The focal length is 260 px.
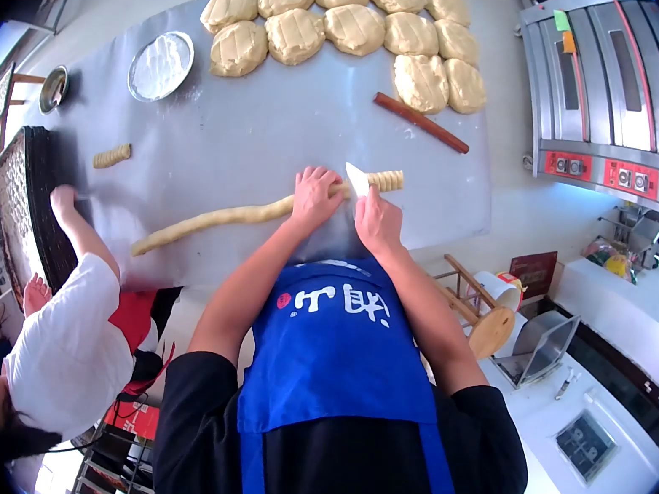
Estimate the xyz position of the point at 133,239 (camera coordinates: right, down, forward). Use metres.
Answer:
(-0.568, -0.018, 0.597)

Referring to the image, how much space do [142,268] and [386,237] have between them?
26.19 inches

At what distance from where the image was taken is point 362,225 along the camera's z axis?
0.481m

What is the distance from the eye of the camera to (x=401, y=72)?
1.625ft

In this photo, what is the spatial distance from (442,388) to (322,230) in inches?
19.47

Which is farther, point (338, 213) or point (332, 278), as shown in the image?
point (338, 213)

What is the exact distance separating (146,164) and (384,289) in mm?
656

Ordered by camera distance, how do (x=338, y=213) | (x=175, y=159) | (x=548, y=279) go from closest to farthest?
(x=175, y=159)
(x=338, y=213)
(x=548, y=279)

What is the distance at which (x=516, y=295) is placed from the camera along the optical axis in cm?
146.0

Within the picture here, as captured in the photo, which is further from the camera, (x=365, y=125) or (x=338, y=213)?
(x=338, y=213)

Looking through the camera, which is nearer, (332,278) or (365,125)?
(332,278)

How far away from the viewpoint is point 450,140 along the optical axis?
55.2 cm

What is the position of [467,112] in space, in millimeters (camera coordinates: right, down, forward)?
(357, -351, 542)

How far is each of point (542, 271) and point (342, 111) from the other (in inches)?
86.16

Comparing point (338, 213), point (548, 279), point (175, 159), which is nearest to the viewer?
point (175, 159)

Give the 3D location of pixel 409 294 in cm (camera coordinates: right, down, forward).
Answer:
(14.5, 8.7, 45.6)

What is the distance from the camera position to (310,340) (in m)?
0.321

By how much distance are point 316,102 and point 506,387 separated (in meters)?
1.439

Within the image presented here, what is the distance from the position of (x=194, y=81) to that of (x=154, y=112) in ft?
0.425

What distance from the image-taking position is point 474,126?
57.2cm

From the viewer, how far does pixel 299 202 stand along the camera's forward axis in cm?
51.9

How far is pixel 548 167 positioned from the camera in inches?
44.93

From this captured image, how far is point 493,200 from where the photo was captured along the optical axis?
164.2 cm
